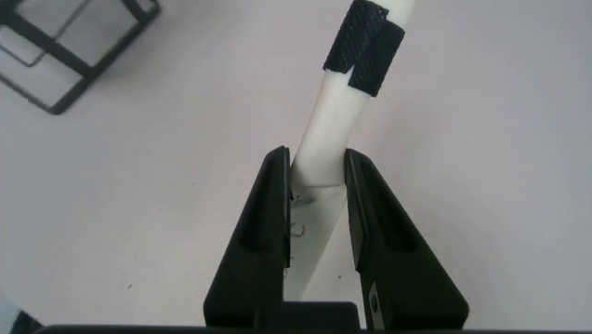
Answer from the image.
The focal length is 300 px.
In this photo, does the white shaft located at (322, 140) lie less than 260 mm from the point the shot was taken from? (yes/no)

yes

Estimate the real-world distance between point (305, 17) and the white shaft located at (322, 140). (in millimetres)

284

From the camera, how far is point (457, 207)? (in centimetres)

30.6

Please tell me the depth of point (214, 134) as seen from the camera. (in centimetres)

30.7

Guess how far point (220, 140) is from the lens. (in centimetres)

30.5

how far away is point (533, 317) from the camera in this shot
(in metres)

0.285

